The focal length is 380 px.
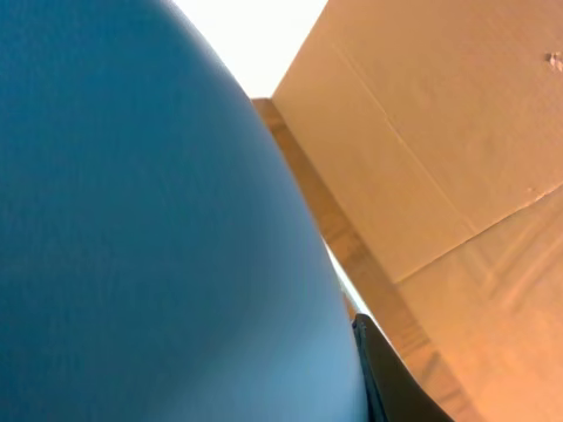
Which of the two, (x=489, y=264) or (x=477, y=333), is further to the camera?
(x=477, y=333)

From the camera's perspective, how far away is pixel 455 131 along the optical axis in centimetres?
47.7

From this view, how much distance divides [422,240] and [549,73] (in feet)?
0.883

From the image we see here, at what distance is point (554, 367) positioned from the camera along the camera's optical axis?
460mm

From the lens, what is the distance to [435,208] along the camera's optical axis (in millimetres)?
527

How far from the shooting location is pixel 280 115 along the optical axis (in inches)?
28.14

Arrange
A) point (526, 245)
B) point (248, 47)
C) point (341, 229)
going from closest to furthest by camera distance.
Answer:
point (526, 245) < point (248, 47) < point (341, 229)

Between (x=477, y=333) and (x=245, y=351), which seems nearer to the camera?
(x=245, y=351)

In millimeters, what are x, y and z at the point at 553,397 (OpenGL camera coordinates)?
(355, -245, -471)

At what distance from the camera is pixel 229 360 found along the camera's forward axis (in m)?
0.063

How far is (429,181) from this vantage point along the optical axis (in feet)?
1.718

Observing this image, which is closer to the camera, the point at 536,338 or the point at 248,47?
the point at 536,338

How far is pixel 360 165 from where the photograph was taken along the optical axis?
60.8 cm

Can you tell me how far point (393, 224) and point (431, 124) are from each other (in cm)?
16.6

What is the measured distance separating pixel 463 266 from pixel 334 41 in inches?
15.19

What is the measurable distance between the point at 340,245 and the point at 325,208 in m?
0.071

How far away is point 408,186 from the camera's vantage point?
551mm

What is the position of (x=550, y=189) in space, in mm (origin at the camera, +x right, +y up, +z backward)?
(309, 25, -414)

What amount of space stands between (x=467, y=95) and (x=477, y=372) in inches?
15.66

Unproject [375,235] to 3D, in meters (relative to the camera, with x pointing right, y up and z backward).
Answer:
(0.157, -0.040, -0.621)

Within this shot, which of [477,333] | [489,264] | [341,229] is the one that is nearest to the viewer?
[489,264]

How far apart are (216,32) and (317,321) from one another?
1.727 feet

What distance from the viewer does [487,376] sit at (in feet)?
1.755
